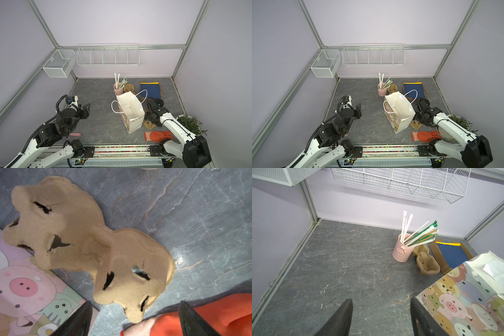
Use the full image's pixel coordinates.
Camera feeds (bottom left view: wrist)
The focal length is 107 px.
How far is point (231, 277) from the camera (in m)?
0.143
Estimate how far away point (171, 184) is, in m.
0.125
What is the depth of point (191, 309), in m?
0.079
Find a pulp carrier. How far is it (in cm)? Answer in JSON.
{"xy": [96, 247], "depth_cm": 14.2}
